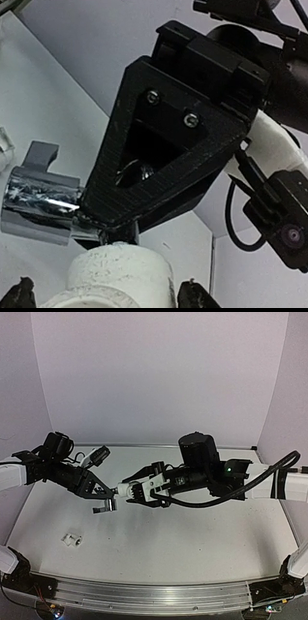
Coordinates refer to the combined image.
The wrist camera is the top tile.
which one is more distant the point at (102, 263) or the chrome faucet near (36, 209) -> The chrome faucet near (36, 209), by depth.
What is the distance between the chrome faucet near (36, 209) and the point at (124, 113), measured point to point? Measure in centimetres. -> The distance is about 5.8 centimetres.
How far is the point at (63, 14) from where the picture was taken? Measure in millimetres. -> Its depth is about 542 millimetres.
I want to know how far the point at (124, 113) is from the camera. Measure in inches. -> Its depth is about 5.9 inches.
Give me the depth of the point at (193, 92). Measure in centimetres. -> Somewhere near 16.0 centimetres.
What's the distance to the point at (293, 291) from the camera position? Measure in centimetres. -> It's 65.6 centimetres away.
